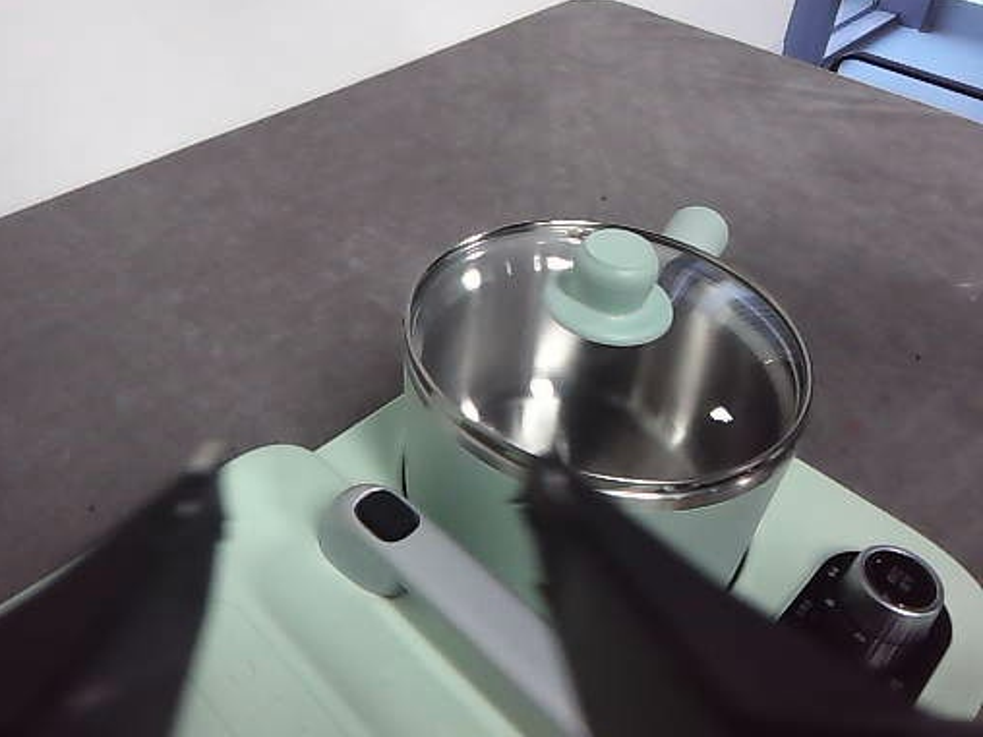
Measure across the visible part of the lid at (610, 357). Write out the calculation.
Real size ≈ 15.6 cm
Opposite edges: (408, 315), (808, 399)
Size in pixels = √((808 − 408)² + (399 − 315)²) = 409 px
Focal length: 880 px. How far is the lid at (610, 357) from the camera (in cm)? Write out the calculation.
Distance = focal length × real size / size in pixels = 880 × 15.6 / 409 = 33.6 cm
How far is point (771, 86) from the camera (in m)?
0.870
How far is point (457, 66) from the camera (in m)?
0.898
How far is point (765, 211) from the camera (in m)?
0.691
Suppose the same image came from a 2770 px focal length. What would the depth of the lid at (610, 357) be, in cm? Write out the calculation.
Distance = focal length × real size / size in pixels = 2770 × 15.6 / 409 = 105.7 cm
